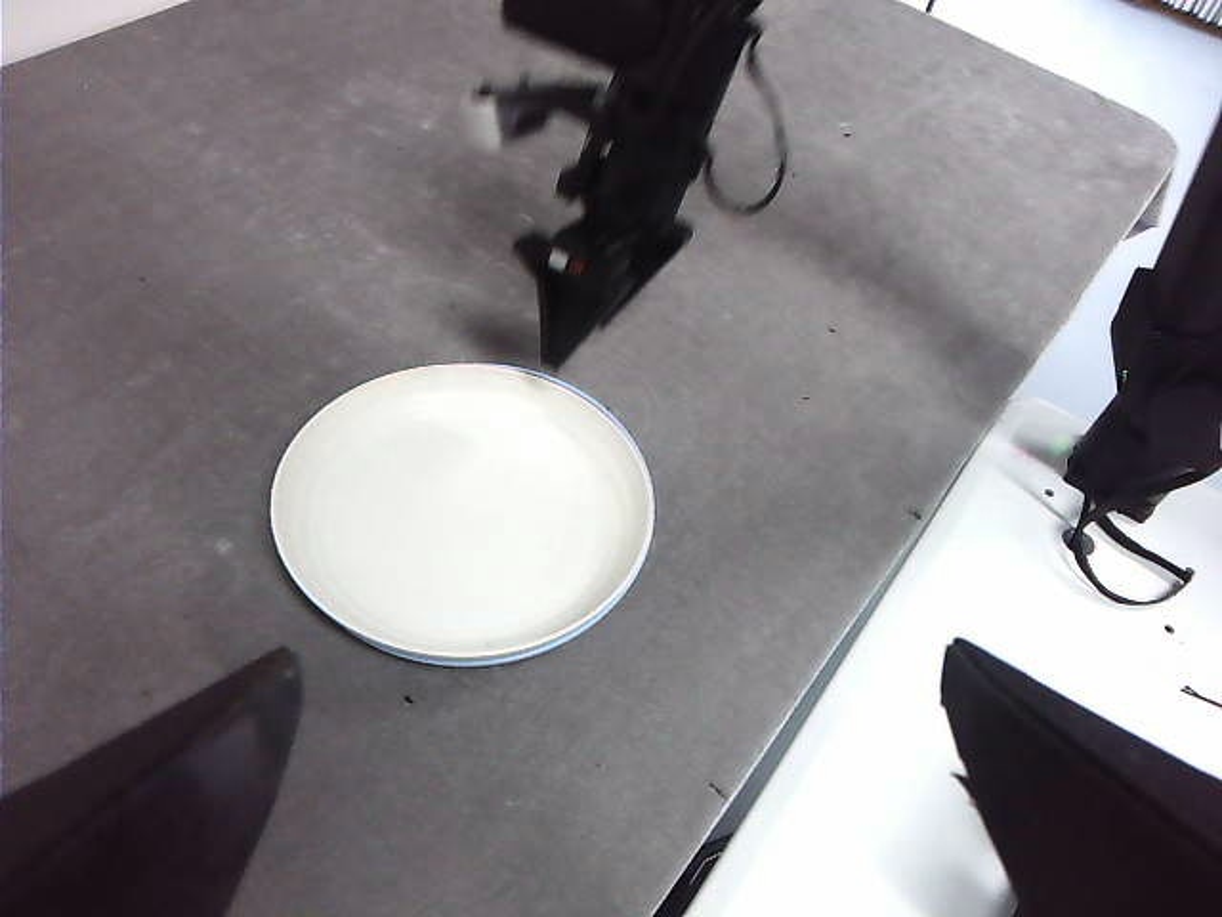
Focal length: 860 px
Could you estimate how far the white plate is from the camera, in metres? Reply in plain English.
The white plate has a depth from the camera of 0.502 m.
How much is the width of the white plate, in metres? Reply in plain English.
Side to side, the width of the white plate is about 0.211 m.
